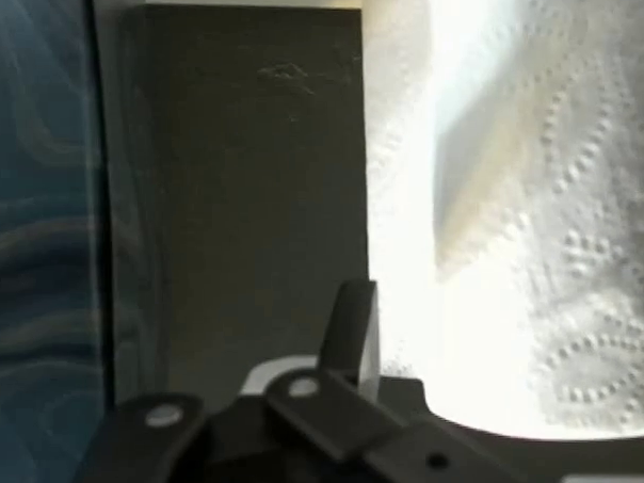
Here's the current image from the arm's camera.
Seen from the camera, point (x=146, y=230) lies at a depth of 20.9 cm.
Between point (x=107, y=475) and point (x=514, y=96), the more distant from the lens is point (x=514, y=96).
The range offset of point (x=531, y=250) beyond point (x=219, y=472) is 2.6 cm.
